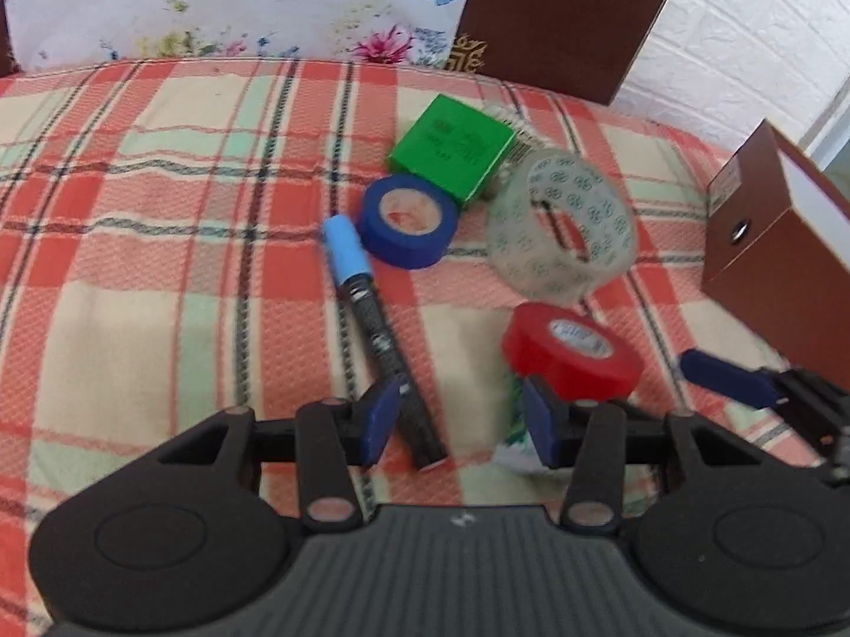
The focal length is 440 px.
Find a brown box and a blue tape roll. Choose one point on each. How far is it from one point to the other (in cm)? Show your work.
Brown box: at (794, 261), depth: about 24.7 cm
Blue tape roll: at (407, 221), depth: about 23.9 cm
Difference in the image plane: about 26.7 cm
Depth difference = 24.7 - 23.9 = 0.8 cm
Total distance = sqrt(difference in the image plane^2 + depth difference^2) = sqrt(26.7^2 + 0.8^2) = 26.7 cm
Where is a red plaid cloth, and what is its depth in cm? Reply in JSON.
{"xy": [165, 194], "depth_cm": 21.3}
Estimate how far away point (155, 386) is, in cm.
15.5
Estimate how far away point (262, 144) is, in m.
0.258
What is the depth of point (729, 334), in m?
0.297
